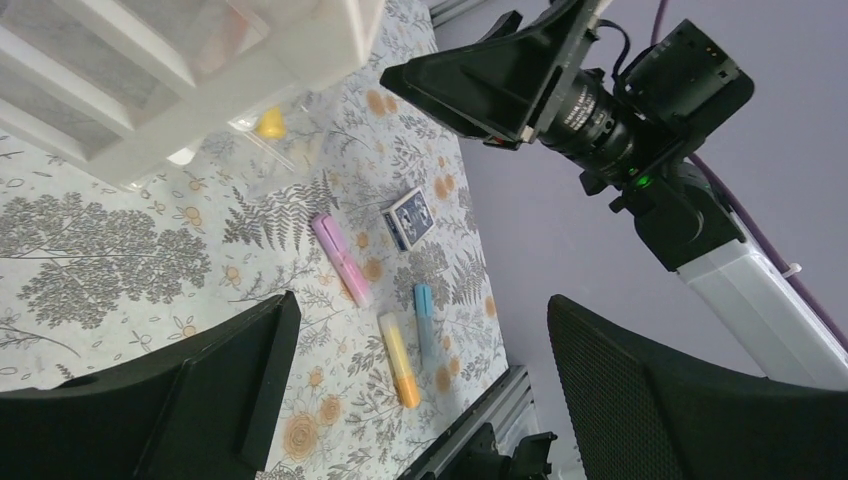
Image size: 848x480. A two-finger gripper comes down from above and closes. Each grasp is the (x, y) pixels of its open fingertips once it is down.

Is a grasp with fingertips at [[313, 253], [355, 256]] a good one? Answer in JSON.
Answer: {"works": false, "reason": "slips"}

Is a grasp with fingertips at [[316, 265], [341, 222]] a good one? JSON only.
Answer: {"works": true}

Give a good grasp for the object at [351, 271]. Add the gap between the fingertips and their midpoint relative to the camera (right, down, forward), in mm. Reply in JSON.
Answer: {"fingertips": [[325, 274], [351, 245]], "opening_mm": 57, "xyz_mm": [-97, 16, 480]}

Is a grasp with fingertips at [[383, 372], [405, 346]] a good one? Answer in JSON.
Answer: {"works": true}

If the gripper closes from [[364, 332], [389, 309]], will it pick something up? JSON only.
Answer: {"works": false, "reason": "slips"}

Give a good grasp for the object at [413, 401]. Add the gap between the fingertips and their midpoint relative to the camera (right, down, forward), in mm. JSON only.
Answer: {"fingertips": [[381, 373], [410, 352]], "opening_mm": 65, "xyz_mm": [-37, 145, 530]}

